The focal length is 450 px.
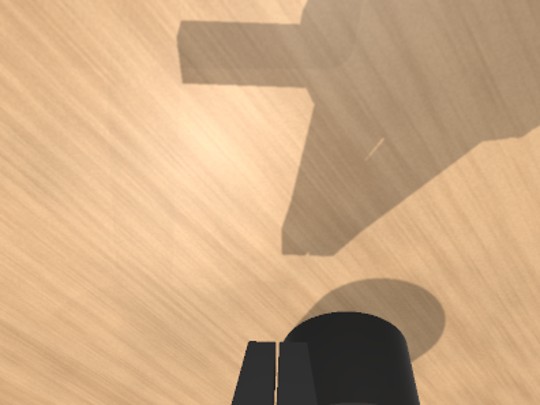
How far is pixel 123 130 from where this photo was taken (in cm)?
10.6

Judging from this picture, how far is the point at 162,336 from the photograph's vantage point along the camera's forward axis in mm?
149

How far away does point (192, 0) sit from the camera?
0.290 feet

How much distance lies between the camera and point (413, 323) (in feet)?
0.455

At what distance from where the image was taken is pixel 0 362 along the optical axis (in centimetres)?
16.3

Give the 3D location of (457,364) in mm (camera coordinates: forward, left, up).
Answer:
(149, -63, -54)

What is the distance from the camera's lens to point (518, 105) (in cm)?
9.6

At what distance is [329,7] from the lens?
3.43 inches

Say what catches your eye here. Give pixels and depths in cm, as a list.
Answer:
- cylinder (363, 393): 11.5 cm

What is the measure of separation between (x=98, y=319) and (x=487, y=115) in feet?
0.414

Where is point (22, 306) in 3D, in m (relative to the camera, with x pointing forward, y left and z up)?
(0.145, 0.076, -0.032)

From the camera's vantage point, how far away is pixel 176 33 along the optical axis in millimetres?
92
